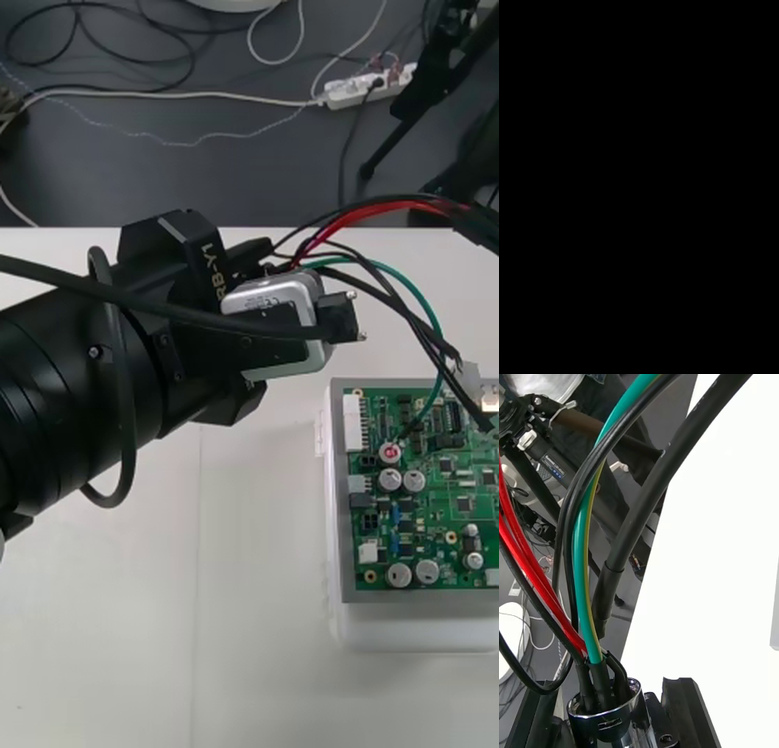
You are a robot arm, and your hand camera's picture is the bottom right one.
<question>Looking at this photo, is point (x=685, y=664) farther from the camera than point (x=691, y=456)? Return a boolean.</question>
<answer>False</answer>
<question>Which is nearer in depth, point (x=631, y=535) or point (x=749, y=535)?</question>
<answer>Point (x=631, y=535) is closer to the camera.</answer>
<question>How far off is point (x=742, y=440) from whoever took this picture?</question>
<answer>Close to 57.1 cm.</answer>
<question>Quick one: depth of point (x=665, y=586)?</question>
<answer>Around 52.5 cm.</answer>
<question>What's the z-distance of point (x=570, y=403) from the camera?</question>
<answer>Around 74.4 cm.</answer>
